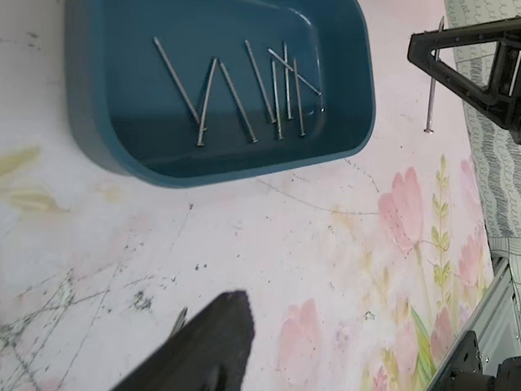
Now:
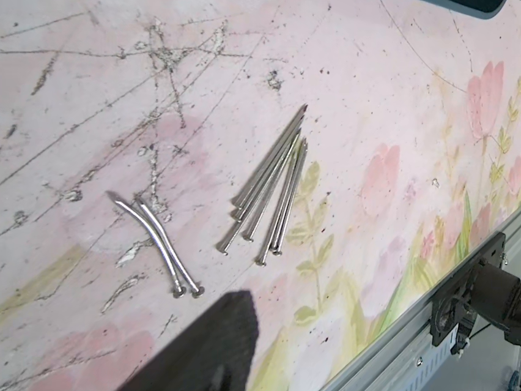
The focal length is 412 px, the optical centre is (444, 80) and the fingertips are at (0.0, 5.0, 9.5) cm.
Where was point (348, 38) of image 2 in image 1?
[221, 223]
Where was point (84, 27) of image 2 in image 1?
out of view
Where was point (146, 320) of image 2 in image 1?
out of view
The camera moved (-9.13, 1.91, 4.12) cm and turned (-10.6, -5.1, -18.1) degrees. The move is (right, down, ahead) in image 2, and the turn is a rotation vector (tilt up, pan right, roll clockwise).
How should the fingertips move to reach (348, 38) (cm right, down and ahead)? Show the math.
Same point in image 1: (221, 223)
Lens distortion: small
Corrected for the turn = (221, 223) rotated by (10.6, 5.1, 18.1) degrees = (253, 75)
Disparity in x = 253 - 348 = -95 px
Pixels from centre = 253 - 444 = -191 px
Depth = (focal length * move right - pixels from centre * move ahead) / disparity = (412 * (-9.13) - (-191) * 4.12) / (-95) = (-3761.56 - (-786.92)) / (-95) = -2974.64 / (-95) = 31.3 cm
Right of the camera ~ -7.2 cm
Down from the camera ~ -3.0 cm
Offset = (right, down, depth) - fingertips = (-7.2, -3.0, 31.3) - (0.0, 5.0, 9.5) = (-7.2, -8.0, 21.8) cm
If I closed now, would that point be between the fingertips? no
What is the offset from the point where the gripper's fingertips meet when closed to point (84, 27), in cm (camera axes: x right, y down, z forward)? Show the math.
Same point in image 1: out of view, so can't triangulate
Depth by eye ~ 18.1 cm
Right of the camera = (x - centre x) * depth / focal length = (84 - 444) * 18.1 / 412 = -15.8 cm
Down from the camera = (y - centre y) * depth / focal length = (27 - 80) * 18.1 / 412 = -2.3 cm
Offset = (right, down, depth) - fingertips = (-15.8, -2.3, 18.1) - (0.0, 5.0, 9.5) = (-15.8, -7.3, 8.6) cm
If I closed now, would that point be between the fingertips? no
